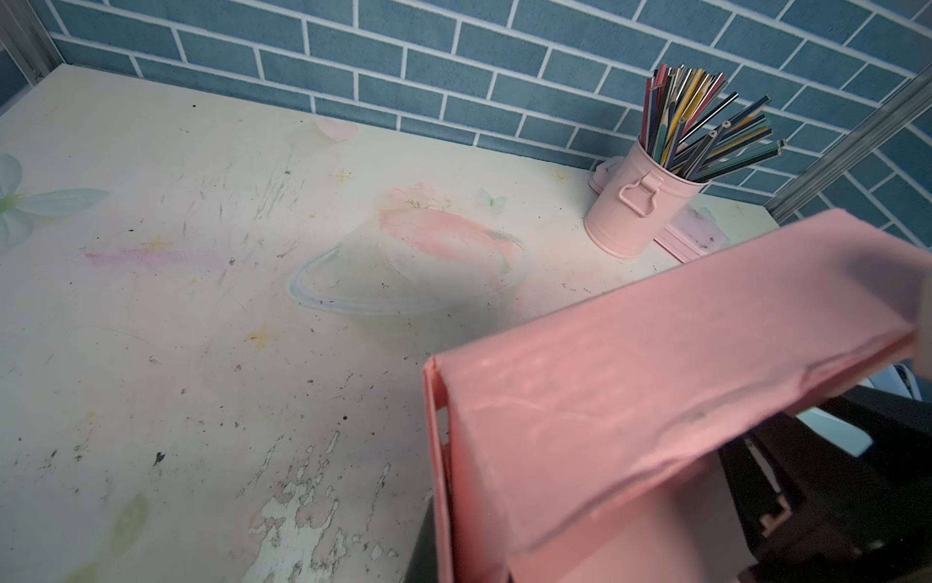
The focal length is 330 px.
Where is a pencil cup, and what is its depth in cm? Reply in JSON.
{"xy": [645, 195], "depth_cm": 38.3}
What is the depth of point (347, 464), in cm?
24.8
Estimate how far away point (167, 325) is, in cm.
27.0
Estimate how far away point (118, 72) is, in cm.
43.9
